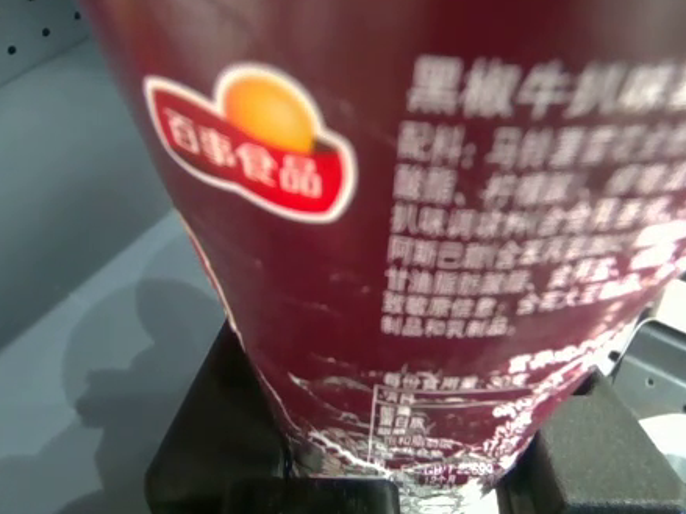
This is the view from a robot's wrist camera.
Q: Give the depth of the spot at pixel <67, 14> relative to the camera. In cm, please.
A: 33.0cm
Q: what's the gap in depth from the spot at pixel <75, 278> to the spot at pixel <35, 22>
In cm, please.
A: 7.1cm
Q: Estimate how far the spot at pixel <177, 249> lies from the spot at pixel <75, 278> in the physical scene. In cm, please.
A: 4.9cm
Q: Judge whether the spot at pixel <53, 381> lies more than 40cm away from the camera. Write 1 for yes and 0 for no.
A: 0
Q: Estimate the real-world distance between the spot at pixel <53, 381> and the spot at pixel <67, 14>. In cm, please.
A: 24.6cm
Q: What depth does the camera see the spot at pixel <71, 467> at in cm?
A: 20.0cm
Q: Now find how far the spot at pixel <52, 185> is from the spot at pixel <71, 467>. In cm, please.
A: 15.1cm
